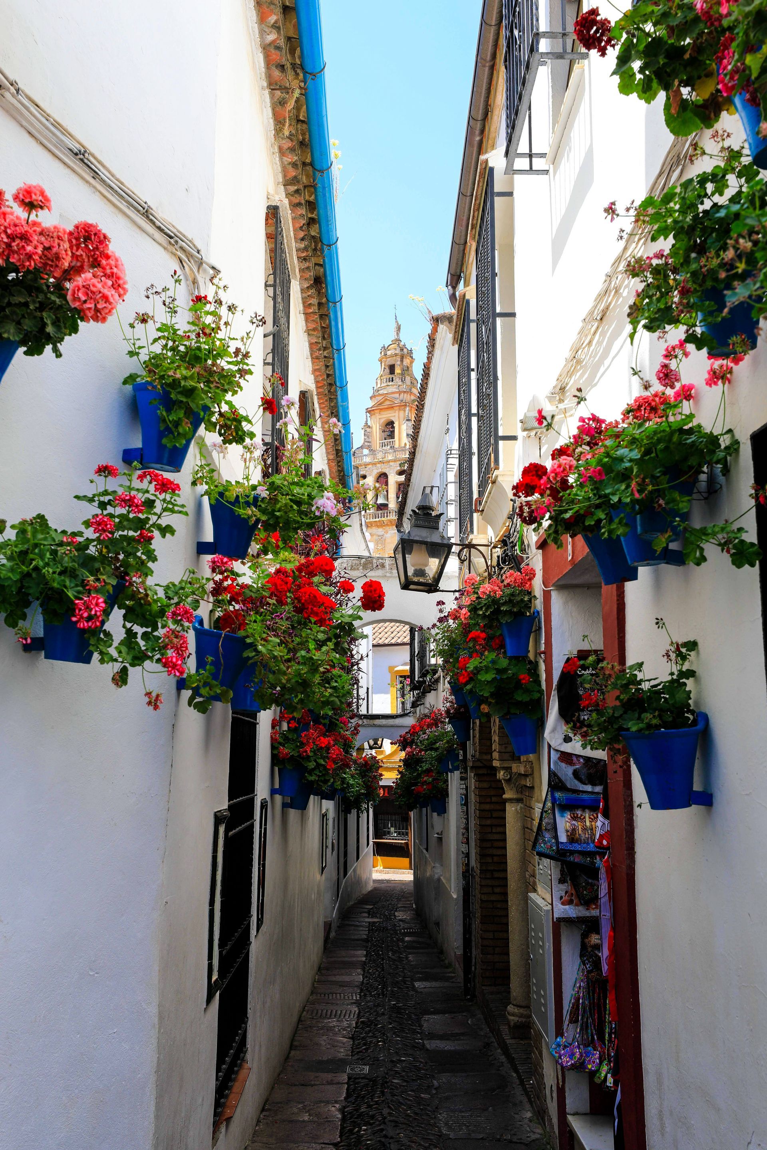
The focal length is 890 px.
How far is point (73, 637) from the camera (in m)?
2.623
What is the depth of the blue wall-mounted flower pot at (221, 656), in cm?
392.4
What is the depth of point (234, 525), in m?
4.145
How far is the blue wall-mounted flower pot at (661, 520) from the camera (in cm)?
272.3
